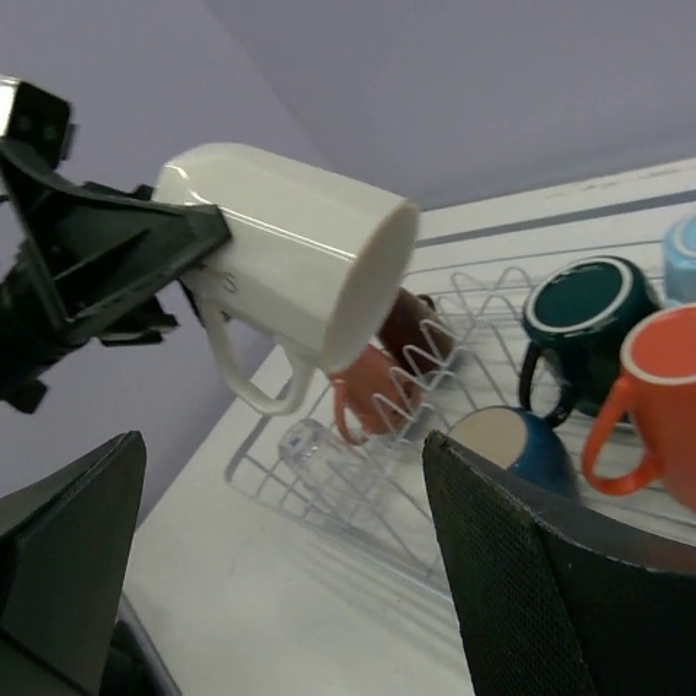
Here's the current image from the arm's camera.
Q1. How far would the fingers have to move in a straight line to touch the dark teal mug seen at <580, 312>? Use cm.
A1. roughly 29.8 cm

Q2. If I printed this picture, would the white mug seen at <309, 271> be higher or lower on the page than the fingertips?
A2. higher

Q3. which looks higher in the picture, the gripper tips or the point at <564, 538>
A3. the gripper tips

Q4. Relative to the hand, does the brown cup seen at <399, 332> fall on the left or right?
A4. right

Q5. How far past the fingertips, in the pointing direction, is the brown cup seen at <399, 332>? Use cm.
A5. roughly 28.7 cm

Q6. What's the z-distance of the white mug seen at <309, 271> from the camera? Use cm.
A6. roughly 21.8 cm

